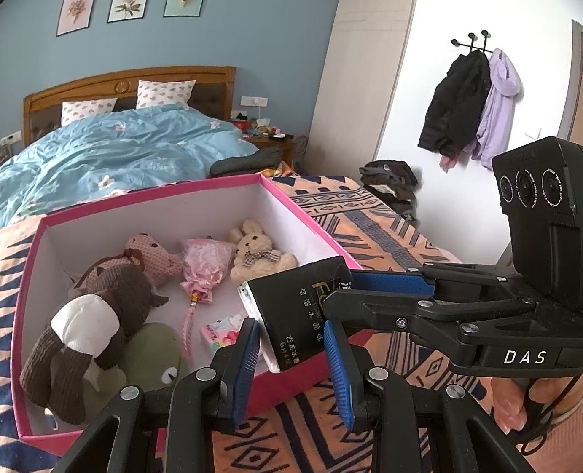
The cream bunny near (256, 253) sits 308 millimeters from the camera.
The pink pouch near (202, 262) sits 288 millimeters from the camera.
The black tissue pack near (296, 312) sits 120 millimeters from the camera.
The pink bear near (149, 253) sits 252 millimeters from the camera.
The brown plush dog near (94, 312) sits 127 millimeters from the camera.
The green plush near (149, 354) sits 161 millimeters from the camera.
